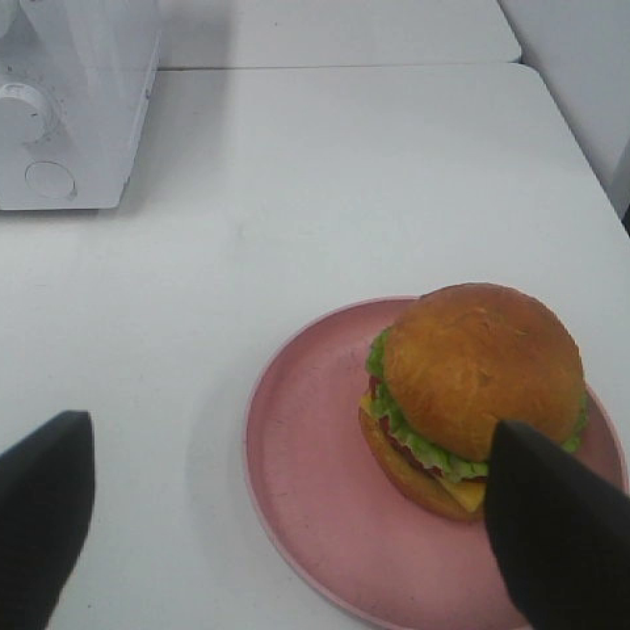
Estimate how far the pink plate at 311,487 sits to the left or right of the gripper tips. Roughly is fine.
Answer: About 11 mm right.
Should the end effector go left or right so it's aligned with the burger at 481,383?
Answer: Pretty sure it's right.
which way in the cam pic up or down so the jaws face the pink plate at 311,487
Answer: In the picture, down.
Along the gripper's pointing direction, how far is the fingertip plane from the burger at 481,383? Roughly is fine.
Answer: About 169 mm, forward only.
